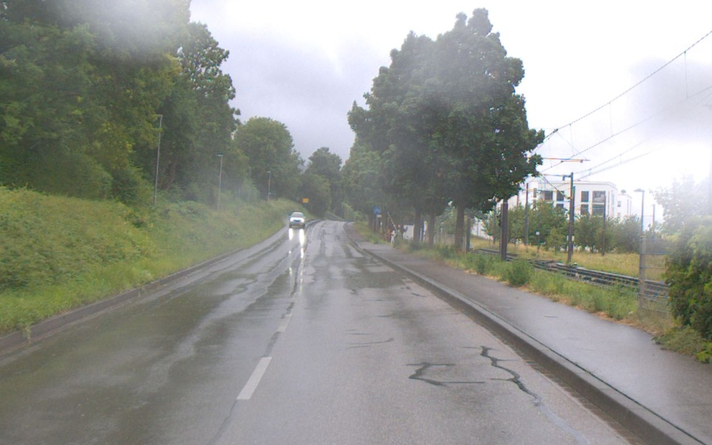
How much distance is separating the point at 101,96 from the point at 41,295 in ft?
91.8

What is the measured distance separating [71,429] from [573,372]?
5.09m

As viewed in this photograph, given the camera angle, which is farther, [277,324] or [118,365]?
[277,324]

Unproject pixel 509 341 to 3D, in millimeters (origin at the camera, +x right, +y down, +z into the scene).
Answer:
(2146, 1594, 14292)

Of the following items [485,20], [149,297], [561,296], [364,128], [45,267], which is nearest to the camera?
[45,267]

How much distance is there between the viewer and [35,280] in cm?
1727

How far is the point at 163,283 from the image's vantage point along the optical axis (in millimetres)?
25448

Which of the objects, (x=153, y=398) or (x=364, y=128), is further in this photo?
(x=364, y=128)

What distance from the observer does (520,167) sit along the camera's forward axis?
43.0 metres

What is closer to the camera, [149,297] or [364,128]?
[149,297]

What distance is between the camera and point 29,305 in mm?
14438

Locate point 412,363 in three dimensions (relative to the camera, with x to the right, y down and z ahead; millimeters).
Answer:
(635, 1519, 11540)

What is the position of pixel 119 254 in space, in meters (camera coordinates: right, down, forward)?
(-5.84, 0.75, 25.59)

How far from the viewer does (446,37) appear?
43721 mm

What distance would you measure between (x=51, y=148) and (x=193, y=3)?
30.0 feet

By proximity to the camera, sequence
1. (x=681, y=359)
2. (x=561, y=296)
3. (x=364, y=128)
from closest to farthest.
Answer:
(x=681, y=359) < (x=561, y=296) < (x=364, y=128)

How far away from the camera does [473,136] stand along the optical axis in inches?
1669

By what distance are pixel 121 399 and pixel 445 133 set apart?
125 ft

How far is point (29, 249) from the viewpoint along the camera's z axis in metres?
18.0

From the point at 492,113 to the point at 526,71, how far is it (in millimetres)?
2248

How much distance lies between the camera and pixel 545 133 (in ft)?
139

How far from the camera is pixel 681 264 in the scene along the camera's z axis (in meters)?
13.0

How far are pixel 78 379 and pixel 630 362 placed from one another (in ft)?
18.6
